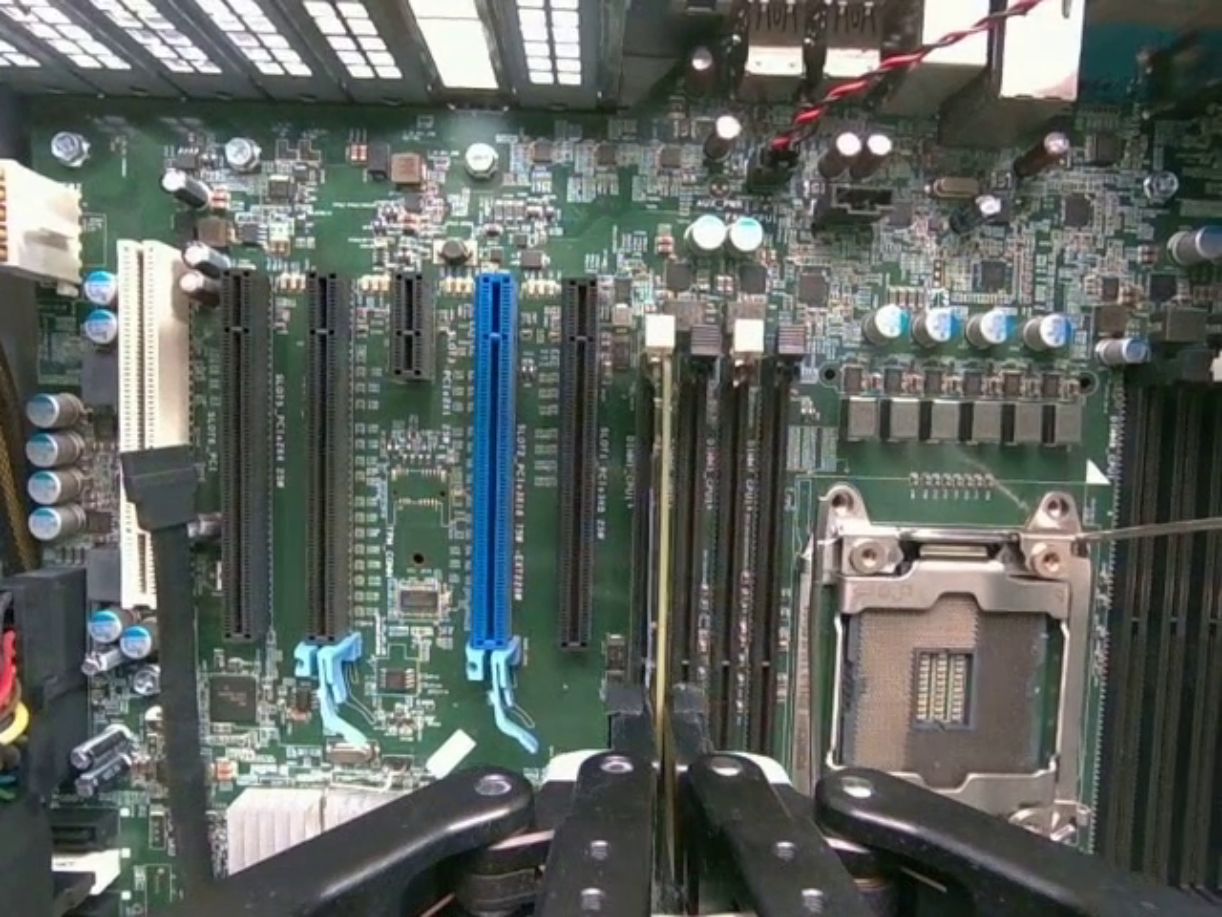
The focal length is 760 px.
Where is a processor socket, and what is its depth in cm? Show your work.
Location: (949, 660)
Endpoints: (835, 660), (1087, 664)
Size in pixels = √((1087 - 835)² + (664 - 660)²) = 252 px
Physical size ≈ 6.7 cm
Distance from the camera = focal length · physical size / size in pixels = 760 · 6.7 / 252 = 20.2 cm
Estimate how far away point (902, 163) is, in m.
0.19
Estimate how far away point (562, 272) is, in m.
0.19
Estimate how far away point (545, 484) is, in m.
0.19
